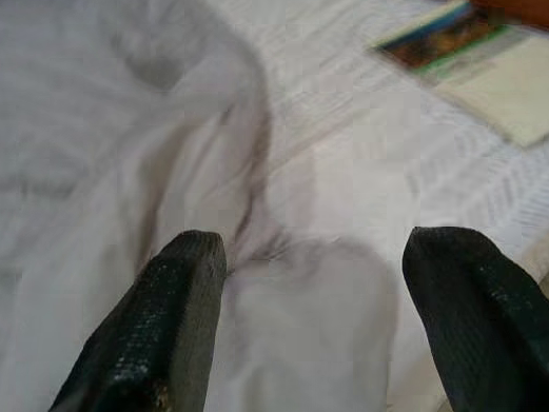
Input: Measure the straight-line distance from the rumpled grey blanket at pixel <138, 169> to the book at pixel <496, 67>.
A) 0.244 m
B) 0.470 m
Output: B) 0.470 m
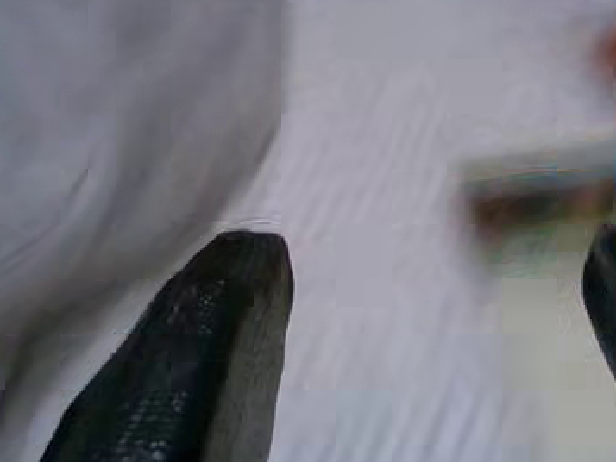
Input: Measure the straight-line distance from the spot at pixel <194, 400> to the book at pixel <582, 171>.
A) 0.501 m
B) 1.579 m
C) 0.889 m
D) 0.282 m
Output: A) 0.501 m
